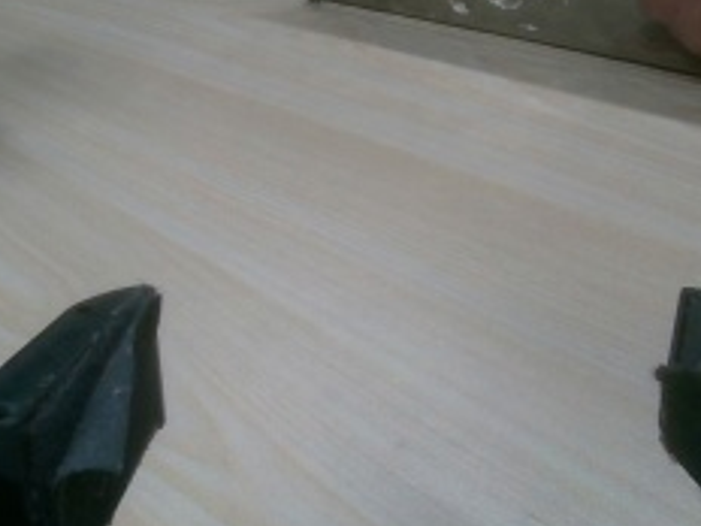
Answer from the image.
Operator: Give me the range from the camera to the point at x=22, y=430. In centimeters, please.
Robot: 6
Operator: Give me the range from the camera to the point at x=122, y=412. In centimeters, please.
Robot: 8
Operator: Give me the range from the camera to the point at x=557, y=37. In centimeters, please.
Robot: 27
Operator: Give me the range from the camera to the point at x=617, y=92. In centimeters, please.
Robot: 25
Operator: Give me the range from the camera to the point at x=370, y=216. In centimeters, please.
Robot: 23
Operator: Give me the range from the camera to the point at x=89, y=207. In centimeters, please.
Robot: 27
